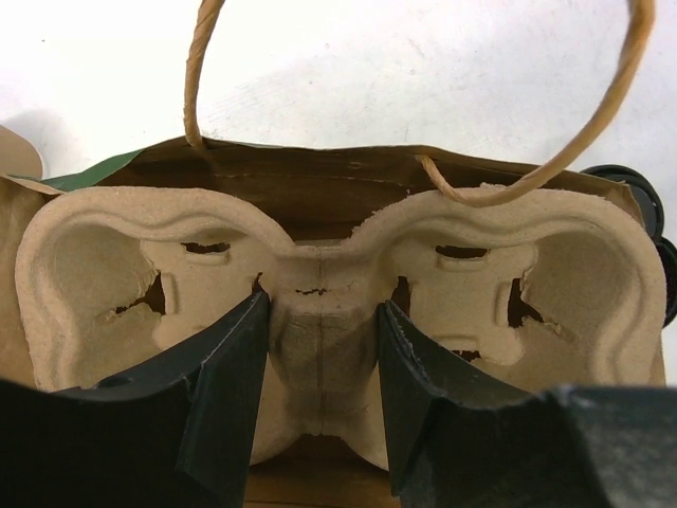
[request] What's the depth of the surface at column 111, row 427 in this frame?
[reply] Its depth is about 48 millimeters.
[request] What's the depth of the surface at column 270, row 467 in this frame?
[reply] Its depth is about 158 millimeters.
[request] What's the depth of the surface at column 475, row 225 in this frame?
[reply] Its depth is about 126 millimeters.
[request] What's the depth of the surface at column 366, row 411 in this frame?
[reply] Its depth is about 145 millimeters.
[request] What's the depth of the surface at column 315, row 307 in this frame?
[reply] Its depth is about 133 millimeters.
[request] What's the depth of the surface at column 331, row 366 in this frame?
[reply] Its depth is about 136 millimeters.
